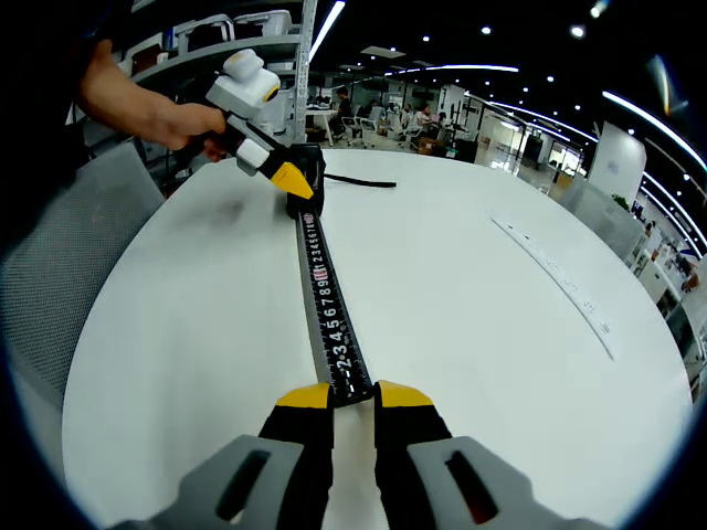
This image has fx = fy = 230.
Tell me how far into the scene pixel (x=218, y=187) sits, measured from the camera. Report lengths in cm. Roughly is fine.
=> I'd estimate 36 cm.
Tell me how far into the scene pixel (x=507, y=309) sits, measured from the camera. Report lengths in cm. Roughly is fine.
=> I'd estimate 19 cm.
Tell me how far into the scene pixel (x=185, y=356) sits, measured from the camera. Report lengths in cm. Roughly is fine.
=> I'd estimate 13 cm.
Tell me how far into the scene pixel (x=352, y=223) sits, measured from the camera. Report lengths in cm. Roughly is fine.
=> I'd estimate 28 cm.
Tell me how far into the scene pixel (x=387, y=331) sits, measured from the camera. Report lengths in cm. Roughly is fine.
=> I'd estimate 17 cm.
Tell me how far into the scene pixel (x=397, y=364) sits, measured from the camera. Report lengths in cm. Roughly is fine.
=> I'd estimate 15 cm.
